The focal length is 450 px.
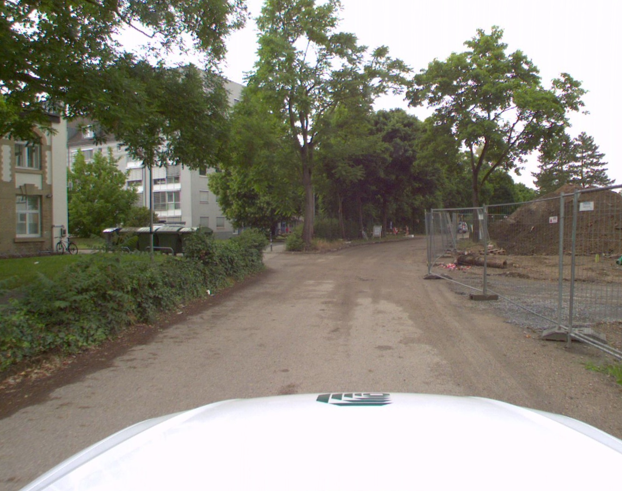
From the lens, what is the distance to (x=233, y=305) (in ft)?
28.3

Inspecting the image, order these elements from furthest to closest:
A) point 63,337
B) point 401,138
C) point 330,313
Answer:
1. point 401,138
2. point 330,313
3. point 63,337

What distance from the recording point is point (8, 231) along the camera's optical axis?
24381mm

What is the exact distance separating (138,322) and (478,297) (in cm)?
656

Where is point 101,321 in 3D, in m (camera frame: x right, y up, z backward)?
(-2.77, -0.99, -6.31)

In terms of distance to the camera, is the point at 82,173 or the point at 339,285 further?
the point at 82,173

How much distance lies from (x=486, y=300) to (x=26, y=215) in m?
24.9

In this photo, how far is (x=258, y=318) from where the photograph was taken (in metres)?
7.50

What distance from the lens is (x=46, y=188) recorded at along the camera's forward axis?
2585cm

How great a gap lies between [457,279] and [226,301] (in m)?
5.62

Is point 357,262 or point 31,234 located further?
point 31,234

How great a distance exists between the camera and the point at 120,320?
669 centimetres

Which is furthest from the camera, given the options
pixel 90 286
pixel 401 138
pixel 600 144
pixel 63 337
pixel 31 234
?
pixel 600 144

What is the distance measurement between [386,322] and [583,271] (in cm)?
880

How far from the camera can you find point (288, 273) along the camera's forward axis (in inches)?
557

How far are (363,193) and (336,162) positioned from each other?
7.31 metres

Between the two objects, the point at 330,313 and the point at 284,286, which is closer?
the point at 330,313

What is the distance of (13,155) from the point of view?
961 inches

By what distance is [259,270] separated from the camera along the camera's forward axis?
15.0 metres

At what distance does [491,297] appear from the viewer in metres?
9.42

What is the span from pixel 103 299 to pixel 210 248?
4.48 meters

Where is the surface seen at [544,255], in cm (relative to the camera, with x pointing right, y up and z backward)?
(899, -37, -1659)

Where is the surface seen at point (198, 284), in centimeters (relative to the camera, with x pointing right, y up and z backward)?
(-233, -79, -975)
